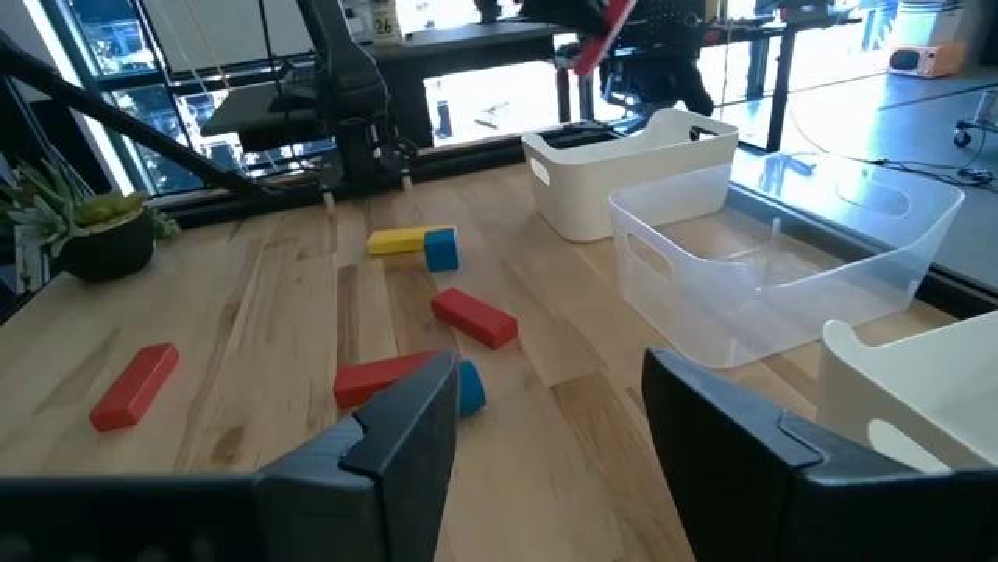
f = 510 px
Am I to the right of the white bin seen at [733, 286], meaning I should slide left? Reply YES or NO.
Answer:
NO.
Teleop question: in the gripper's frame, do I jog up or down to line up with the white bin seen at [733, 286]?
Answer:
down
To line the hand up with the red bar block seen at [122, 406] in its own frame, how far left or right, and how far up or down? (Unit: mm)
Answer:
266 to the left, 138 down
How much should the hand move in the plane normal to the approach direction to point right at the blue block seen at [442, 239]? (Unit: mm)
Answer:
71 to the left, 72 down
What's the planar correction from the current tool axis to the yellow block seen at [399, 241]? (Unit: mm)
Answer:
120 to the left, 86 down
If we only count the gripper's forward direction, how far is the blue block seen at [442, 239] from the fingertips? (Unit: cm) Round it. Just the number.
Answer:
36
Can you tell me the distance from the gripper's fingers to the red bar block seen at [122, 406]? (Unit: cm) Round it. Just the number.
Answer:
35
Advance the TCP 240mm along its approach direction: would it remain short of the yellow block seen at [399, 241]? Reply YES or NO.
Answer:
YES.
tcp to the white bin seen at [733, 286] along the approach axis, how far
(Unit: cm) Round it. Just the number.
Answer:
17
